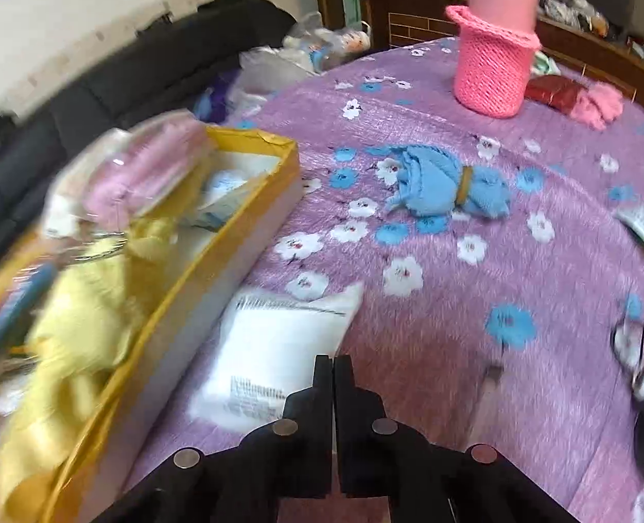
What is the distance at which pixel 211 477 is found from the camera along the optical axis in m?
0.060

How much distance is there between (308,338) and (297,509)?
77 mm

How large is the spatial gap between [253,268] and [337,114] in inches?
6.84

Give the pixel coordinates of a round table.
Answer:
[505, 260]

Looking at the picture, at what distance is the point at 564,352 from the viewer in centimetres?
12.2

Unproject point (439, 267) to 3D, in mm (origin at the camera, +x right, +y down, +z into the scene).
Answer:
(63, 3, 163)

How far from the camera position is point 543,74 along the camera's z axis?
0.325 m

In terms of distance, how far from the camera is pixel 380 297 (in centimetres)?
15.6

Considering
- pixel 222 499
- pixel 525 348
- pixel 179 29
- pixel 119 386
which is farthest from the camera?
pixel 179 29

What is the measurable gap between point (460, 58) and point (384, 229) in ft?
0.771

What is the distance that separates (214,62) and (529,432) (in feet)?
4.703

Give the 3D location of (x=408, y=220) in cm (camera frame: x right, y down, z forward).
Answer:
(5.2, -2.5, 18.7)

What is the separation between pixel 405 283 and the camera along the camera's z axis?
0.160m

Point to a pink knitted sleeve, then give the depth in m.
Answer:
[495, 65], 0.236 m

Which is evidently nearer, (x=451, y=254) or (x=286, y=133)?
(x=451, y=254)

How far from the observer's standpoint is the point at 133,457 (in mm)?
110

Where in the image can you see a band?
[464,186]

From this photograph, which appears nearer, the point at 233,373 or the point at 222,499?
the point at 222,499

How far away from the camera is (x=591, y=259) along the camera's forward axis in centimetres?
15.1

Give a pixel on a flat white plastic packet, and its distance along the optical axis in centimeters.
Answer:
[273, 343], 14.1 centimeters

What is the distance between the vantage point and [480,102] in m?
0.267
